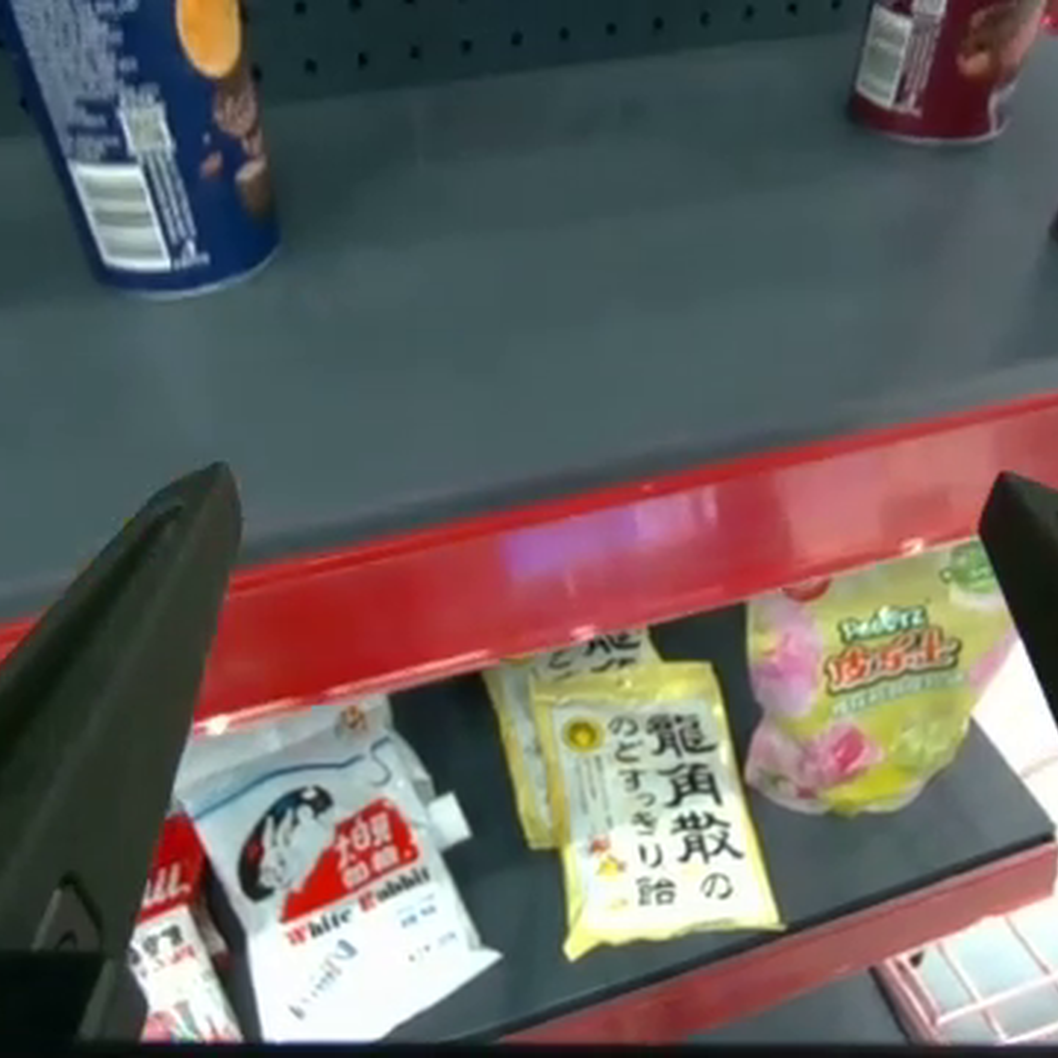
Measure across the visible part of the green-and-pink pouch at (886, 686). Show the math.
Physical span ≈ 14.2 cm
Opposite edges: (760, 718), (994, 659)
Span in pixels = √((994 − 760)² + (718 − 659)²) = 241 px
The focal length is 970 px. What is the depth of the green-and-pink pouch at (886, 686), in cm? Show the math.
Depth = focal length × physical span ÷ span in pixels = 970 × 14.2 ÷ 241 = 57.2 cm
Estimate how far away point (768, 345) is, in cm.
29.5
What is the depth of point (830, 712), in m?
0.58
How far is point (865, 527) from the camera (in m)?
0.28
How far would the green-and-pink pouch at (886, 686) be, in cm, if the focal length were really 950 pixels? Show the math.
Depth = focal length × physical span ÷ span in pixels = 950 × 14.2 ÷ 241 = 56.0 cm
